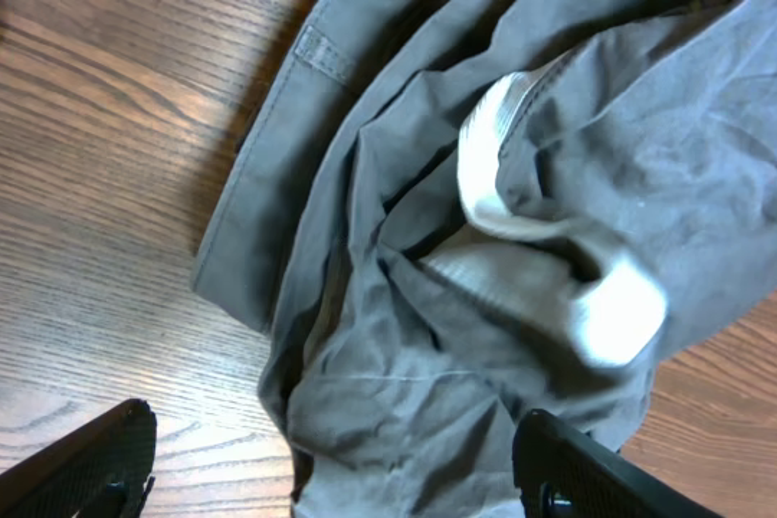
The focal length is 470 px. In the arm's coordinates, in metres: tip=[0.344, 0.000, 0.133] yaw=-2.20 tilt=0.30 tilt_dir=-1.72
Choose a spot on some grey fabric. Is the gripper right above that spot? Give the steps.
Grey fabric: at (648, 148)
Where the gripper would land: (262, 246)
Offset right in the picture ~ 0.179 m
Offset up in the picture ~ 0.045 m
Picture right, in the arm's axes = (cos(yaw), sin(yaw)) = (cos(-2.20), sin(-2.20)) = (-0.589, -0.808)
Picture up, in the arm's axes = (-sin(yaw), cos(yaw)) = (0.808, -0.589)
Move = offset right * picture right + offset up * picture up = 0.179 * (-0.589, -0.808) + 0.045 * (0.808, -0.589) = (-0.069, -0.171) m
Goal = tip + move = (0.344, 0.000) + (-0.069, -0.171) = (0.275, -0.171) m
Length of the move = sqrt((-0.069)**2 + (-0.171)**2) = 0.184 m
Lined up (within 0.02 m)? 0.184 >= 0.02, so no
